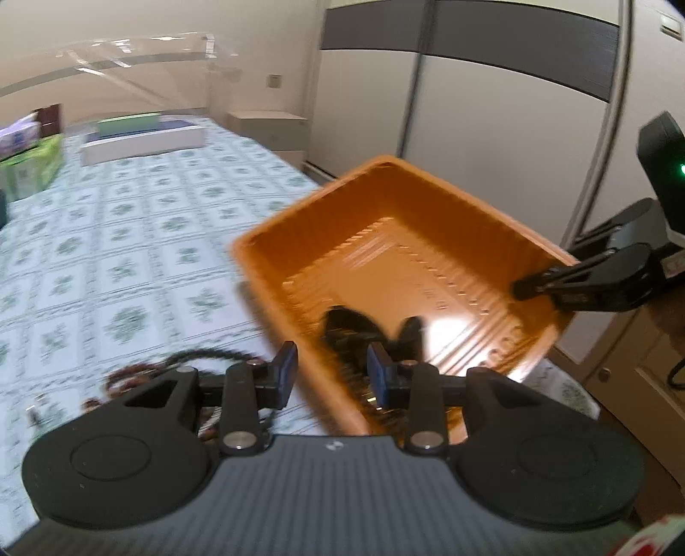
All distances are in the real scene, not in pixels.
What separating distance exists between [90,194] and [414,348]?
62.0cm

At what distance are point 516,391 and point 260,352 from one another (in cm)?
22.1

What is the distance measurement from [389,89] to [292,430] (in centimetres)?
154.8

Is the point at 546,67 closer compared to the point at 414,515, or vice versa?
the point at 414,515

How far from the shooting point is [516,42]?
30.83 inches

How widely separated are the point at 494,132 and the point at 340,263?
3.376 ft

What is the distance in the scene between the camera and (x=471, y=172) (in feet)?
3.743

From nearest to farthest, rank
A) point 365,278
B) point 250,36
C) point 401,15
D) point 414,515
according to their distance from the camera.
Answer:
point 414,515, point 365,278, point 401,15, point 250,36

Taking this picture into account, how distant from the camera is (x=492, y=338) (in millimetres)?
237

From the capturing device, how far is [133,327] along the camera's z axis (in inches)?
9.95

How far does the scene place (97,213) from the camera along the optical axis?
1.371 feet

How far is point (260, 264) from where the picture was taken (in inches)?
11.84

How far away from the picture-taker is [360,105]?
154.6 cm

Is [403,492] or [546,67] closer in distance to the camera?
[403,492]

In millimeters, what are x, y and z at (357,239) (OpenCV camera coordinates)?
(26, -34, 349)

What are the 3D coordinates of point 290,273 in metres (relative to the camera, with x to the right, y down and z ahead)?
(-0.046, 0.003, 0.336)

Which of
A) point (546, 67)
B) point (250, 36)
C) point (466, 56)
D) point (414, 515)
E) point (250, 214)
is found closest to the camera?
point (414, 515)

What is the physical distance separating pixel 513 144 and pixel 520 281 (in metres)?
0.988

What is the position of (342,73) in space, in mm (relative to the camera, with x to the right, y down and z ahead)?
(50, -1136, 1589)

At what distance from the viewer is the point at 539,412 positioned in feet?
0.197

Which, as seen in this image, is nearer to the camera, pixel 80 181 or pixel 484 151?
pixel 80 181

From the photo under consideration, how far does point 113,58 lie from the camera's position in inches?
42.38

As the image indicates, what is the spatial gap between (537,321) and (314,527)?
254 mm
